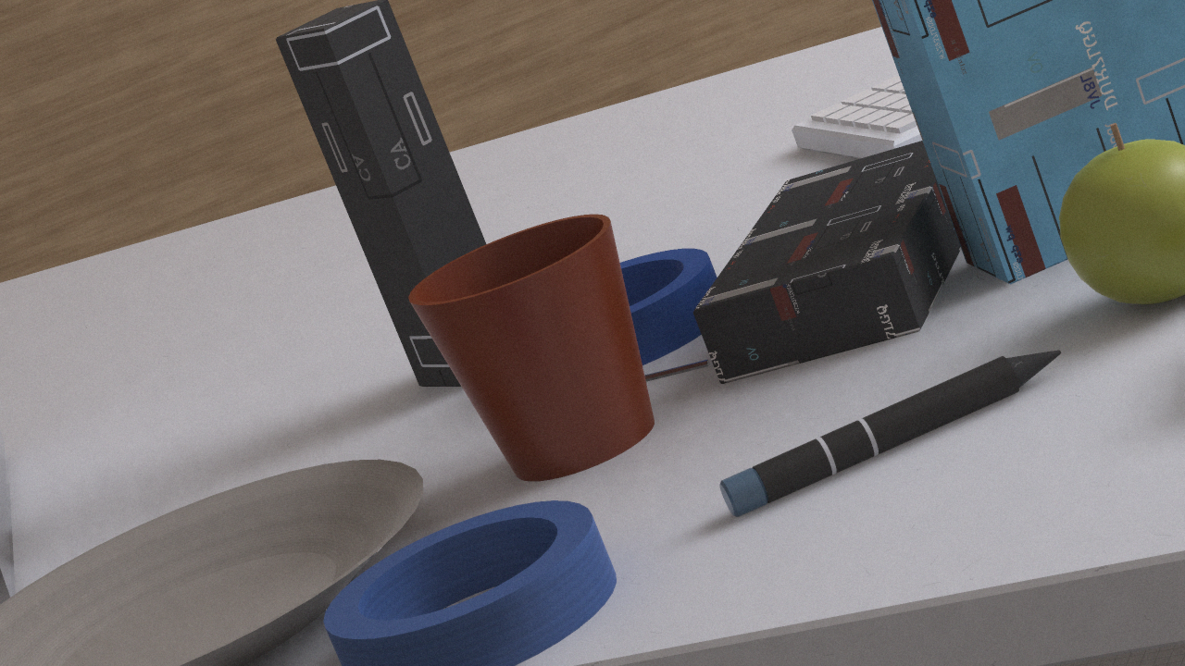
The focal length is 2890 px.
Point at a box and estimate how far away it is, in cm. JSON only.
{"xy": [384, 160], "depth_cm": 132.2}
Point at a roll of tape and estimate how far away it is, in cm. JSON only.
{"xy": [469, 571], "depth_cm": 106.7}
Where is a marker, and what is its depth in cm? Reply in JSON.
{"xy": [879, 431], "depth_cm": 104.1}
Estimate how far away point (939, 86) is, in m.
1.16
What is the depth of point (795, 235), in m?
1.25
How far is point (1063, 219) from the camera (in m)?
1.09
